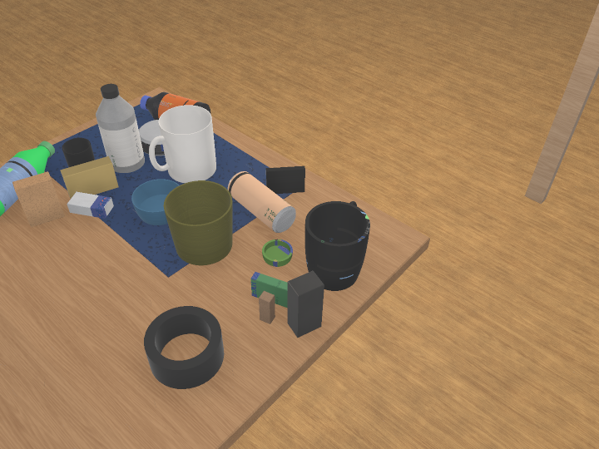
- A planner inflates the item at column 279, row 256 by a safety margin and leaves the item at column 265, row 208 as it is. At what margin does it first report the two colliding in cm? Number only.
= 2
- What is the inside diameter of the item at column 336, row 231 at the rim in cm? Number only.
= 9
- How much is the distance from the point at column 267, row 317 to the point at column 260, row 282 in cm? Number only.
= 5
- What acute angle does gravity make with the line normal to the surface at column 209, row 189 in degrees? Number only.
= 87
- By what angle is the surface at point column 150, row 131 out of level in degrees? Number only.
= 0
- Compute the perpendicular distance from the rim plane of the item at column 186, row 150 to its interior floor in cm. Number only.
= 11
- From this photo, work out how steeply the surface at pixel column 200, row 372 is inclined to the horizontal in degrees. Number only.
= 90
